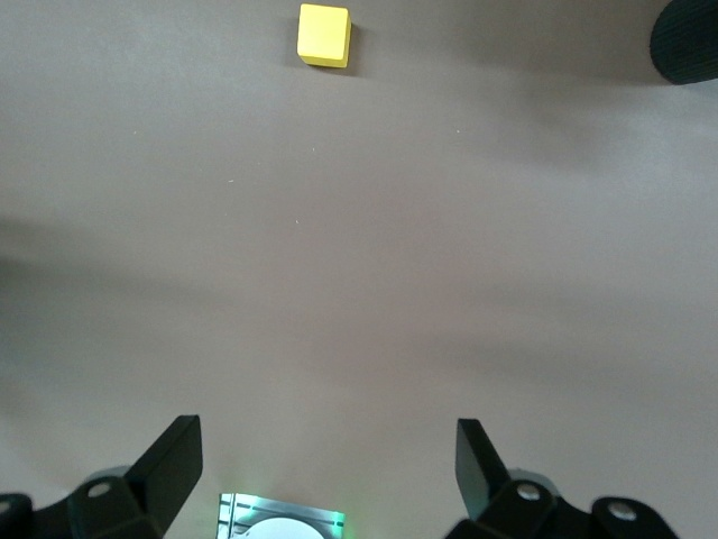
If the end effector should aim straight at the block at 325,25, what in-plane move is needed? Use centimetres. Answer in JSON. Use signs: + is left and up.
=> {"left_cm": 2.3, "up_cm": 28.0}
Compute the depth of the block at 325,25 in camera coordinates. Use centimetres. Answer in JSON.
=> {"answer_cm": 44.8}
